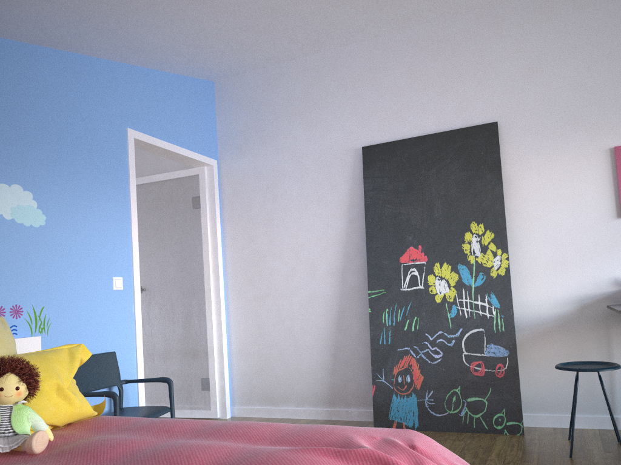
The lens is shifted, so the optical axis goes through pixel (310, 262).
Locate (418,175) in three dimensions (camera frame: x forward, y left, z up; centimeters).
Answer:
(377, -76, 61)

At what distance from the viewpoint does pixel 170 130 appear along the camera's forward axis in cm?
400

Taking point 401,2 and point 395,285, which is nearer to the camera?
point 401,2

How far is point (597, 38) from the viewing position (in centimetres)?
339

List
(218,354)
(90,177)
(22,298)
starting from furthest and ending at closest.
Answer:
(218,354), (90,177), (22,298)

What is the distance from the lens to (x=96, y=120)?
3.34 meters

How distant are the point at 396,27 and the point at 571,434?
2870 mm

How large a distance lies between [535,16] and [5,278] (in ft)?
11.7

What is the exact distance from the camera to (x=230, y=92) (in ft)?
14.9

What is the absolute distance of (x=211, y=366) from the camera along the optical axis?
435cm

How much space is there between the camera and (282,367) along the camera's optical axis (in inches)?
166

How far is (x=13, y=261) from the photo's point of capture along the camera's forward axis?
9.00ft

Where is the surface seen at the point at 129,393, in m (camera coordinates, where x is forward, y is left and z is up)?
(3.39, 1.14, -0.83)

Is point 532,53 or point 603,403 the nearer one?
point 603,403

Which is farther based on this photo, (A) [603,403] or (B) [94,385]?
(A) [603,403]

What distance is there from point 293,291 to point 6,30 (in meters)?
2.48

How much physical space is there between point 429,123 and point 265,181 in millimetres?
1369

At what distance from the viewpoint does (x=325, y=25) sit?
349cm

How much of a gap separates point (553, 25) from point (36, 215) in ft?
11.1

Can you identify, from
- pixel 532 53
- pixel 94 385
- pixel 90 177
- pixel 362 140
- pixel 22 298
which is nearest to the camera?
pixel 22 298

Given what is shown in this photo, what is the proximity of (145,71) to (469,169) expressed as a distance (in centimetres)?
236

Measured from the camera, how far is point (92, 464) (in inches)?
62.2

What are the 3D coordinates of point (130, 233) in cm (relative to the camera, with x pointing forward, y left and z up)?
(353, 118, 19)
